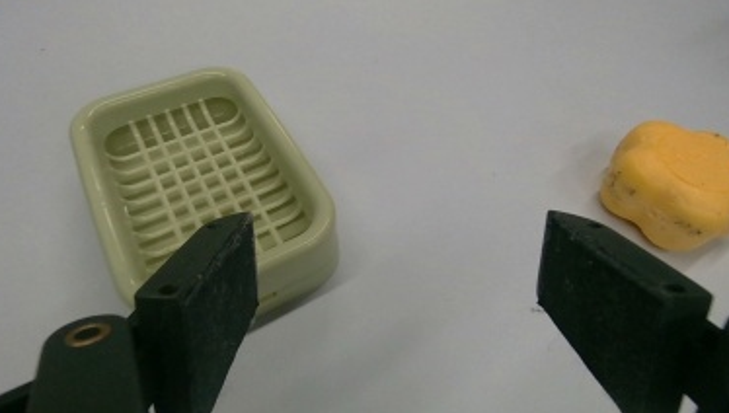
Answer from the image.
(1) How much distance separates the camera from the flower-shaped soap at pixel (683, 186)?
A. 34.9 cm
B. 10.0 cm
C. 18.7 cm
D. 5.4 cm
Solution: C
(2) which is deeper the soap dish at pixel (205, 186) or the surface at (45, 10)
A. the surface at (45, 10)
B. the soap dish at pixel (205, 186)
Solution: A
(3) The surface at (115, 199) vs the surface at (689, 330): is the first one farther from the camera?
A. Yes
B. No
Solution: A
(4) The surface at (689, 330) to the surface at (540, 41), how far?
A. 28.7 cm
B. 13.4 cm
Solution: A
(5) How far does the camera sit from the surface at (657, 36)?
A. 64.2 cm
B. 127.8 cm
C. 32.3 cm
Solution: C
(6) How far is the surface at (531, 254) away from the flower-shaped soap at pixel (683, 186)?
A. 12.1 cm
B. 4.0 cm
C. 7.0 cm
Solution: C
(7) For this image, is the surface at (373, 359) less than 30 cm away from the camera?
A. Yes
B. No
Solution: A
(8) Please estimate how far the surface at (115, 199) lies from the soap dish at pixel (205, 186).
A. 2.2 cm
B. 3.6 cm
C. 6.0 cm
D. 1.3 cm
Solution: B
